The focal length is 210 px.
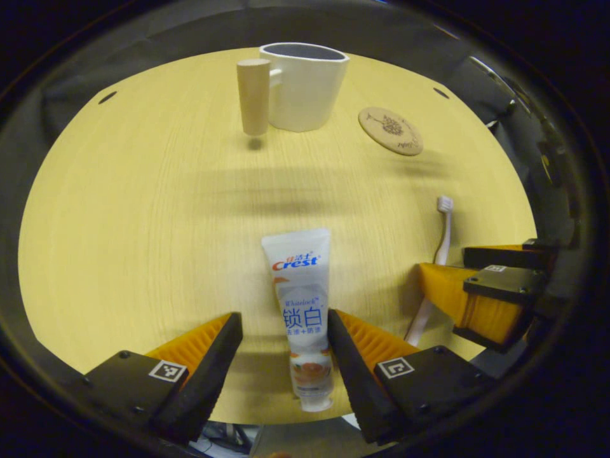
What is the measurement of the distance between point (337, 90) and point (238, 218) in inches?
6.73

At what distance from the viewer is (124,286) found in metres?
0.119

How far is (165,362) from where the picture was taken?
0.057m

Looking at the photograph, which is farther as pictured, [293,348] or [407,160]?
[407,160]

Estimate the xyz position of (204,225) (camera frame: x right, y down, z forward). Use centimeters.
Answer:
(-8.1, -0.4, 15.0)

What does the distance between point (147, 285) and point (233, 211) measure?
105 mm

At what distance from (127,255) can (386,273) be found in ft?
0.760

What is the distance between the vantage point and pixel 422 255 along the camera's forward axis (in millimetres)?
174

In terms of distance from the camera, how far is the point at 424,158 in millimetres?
219

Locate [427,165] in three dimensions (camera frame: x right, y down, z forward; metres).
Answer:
(0.160, -0.091, 0.216)

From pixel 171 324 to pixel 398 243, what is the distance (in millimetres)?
210

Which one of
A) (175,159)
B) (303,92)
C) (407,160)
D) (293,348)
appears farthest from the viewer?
(407,160)

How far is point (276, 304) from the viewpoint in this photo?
0.465 ft

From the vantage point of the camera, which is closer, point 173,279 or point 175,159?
point 173,279

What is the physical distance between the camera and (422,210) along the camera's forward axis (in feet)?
0.623

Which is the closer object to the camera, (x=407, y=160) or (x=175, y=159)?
(x=175, y=159)

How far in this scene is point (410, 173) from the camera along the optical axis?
0.669ft

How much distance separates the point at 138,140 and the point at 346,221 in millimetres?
270

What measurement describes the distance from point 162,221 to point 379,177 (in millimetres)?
211

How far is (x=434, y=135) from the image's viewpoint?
0.812 ft

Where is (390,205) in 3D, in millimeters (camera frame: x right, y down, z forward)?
(83, -26, 184)

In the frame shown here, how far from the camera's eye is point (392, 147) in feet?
0.682

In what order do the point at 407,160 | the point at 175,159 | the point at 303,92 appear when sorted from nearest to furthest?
the point at 303,92, the point at 175,159, the point at 407,160
